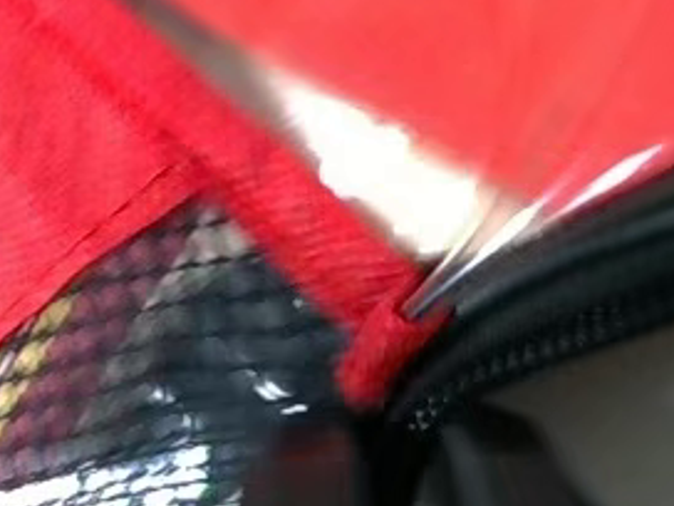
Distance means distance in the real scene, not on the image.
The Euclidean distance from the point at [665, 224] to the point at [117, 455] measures 6.3 centimetres.
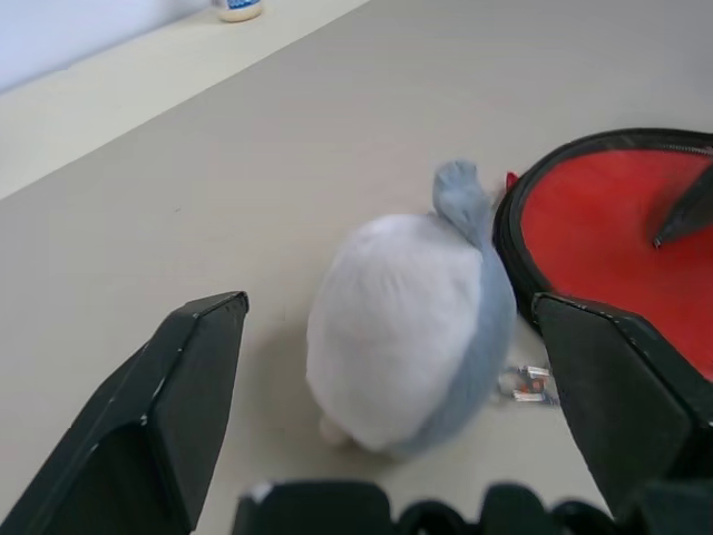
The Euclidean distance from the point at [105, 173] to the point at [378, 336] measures 28.0 centimetres.
